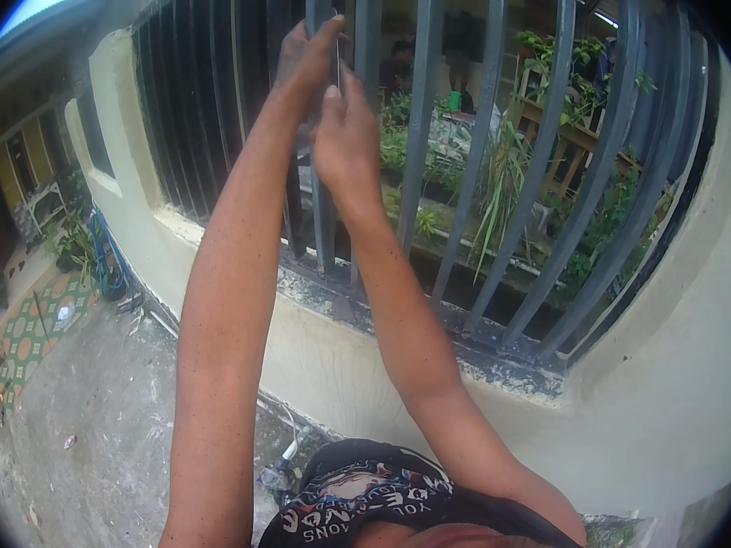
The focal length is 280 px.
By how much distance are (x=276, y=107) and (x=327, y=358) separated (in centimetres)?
46.6

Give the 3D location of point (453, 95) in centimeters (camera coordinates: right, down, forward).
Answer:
(104.5, -207.8, 268.8)

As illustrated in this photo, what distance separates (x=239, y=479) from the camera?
15.2 centimetres

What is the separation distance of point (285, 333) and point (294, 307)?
5.09 inches

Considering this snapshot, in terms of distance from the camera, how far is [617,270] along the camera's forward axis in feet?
0.728

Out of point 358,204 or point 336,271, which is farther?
point 336,271

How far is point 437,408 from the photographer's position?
0.934 feet

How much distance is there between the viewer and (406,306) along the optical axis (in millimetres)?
279

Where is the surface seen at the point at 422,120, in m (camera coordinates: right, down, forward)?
(0.059, -0.154, 0.250)

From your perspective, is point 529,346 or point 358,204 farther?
point 529,346

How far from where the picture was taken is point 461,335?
409 mm

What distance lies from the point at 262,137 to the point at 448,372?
12.09 inches

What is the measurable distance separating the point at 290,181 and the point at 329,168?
19.9 cm

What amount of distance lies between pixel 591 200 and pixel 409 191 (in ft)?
0.661

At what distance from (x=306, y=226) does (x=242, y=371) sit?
0.321 meters

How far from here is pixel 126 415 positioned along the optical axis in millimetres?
1296

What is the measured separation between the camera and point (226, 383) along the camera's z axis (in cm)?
18.9

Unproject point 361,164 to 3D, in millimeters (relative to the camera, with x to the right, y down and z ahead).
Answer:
(-3, -96, 235)

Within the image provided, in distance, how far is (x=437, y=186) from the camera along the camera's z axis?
1465 mm

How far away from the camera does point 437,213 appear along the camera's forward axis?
1.477m
